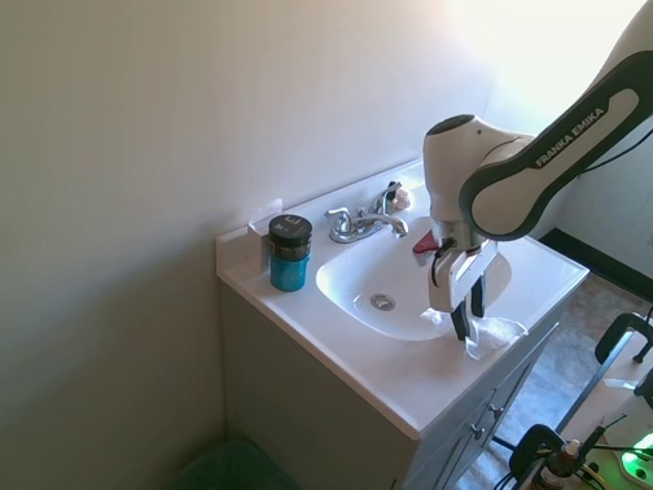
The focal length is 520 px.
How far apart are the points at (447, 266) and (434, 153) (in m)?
0.156
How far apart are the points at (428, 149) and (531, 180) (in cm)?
17.3
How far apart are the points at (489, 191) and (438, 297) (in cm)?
19.5
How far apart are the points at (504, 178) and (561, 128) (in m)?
0.076
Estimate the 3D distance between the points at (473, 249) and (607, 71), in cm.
29.9
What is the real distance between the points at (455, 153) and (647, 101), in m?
0.231
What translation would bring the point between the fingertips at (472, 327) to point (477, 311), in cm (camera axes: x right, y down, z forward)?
1.3, -2.7, 1.6
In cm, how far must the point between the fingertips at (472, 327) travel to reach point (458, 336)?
4.1
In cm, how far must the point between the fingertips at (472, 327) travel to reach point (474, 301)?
4.5
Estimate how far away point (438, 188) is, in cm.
71.9
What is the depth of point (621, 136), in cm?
53.7
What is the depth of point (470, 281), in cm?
80.1
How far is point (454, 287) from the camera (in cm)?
75.4
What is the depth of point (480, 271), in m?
0.824
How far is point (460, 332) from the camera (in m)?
0.847
